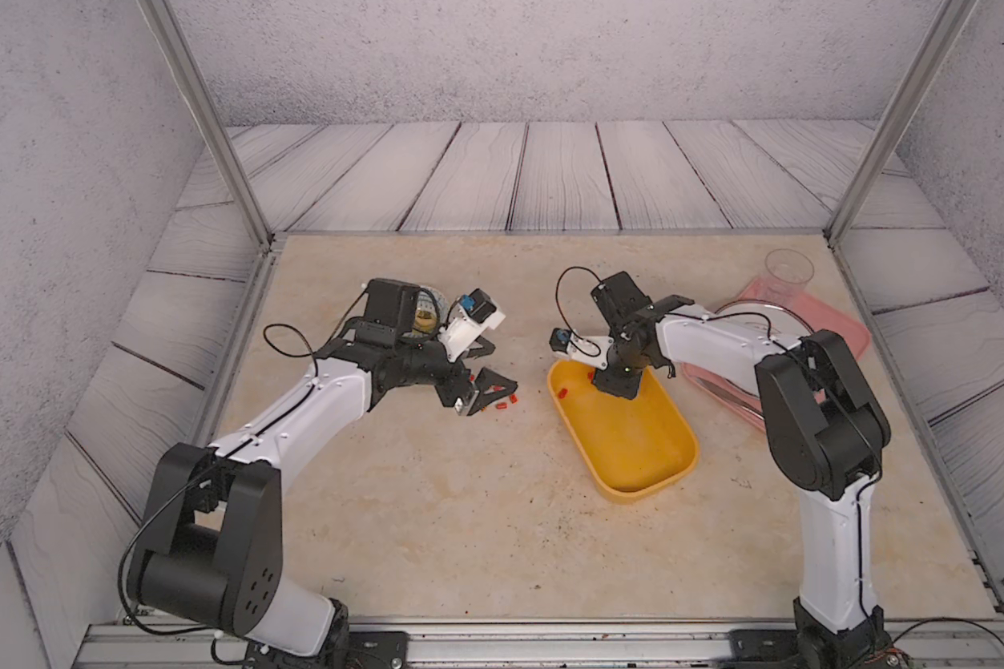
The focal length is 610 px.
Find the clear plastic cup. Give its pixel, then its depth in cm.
(788, 276), 110.4 cm
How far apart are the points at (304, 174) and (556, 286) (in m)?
0.582
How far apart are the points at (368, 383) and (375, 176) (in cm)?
62.9
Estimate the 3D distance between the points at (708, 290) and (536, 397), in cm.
40.7
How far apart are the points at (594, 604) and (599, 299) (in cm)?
40.5
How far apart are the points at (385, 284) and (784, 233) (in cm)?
89.9
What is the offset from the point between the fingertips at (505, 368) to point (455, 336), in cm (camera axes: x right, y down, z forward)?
-6.2, -5.1, -7.7
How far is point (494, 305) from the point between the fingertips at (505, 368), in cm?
12.1
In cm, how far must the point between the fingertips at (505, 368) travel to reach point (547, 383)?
12.4
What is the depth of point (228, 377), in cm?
104.7
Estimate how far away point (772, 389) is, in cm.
54.6
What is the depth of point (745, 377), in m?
0.606
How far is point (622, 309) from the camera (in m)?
0.817
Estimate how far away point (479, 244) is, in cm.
122.3
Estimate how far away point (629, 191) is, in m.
1.199
